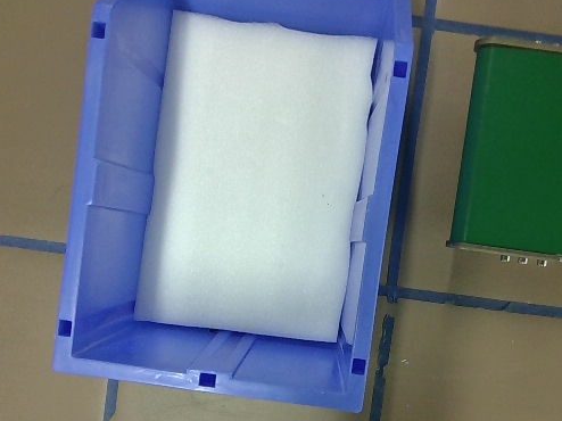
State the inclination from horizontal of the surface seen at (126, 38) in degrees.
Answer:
approximately 89 degrees
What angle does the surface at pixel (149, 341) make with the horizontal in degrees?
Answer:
approximately 87 degrees
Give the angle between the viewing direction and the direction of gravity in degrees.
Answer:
approximately 5 degrees
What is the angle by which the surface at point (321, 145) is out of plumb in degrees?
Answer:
approximately 90 degrees
